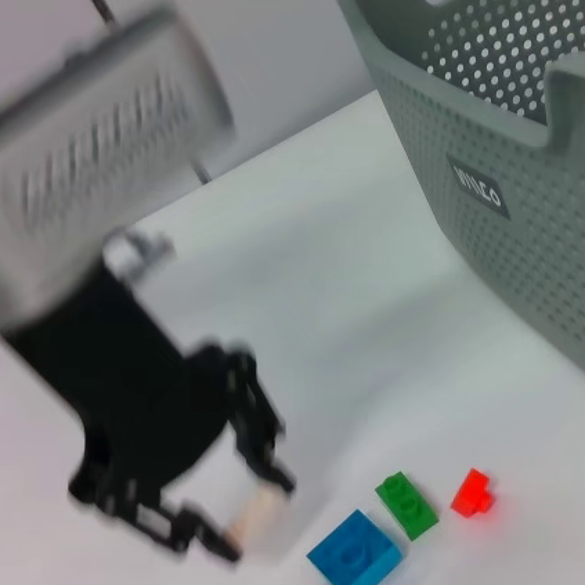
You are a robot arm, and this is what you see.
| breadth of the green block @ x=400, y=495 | 1.5 centimetres. |
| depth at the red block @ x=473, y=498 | 37.2 centimetres. |
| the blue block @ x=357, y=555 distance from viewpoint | 37.5 centimetres. |
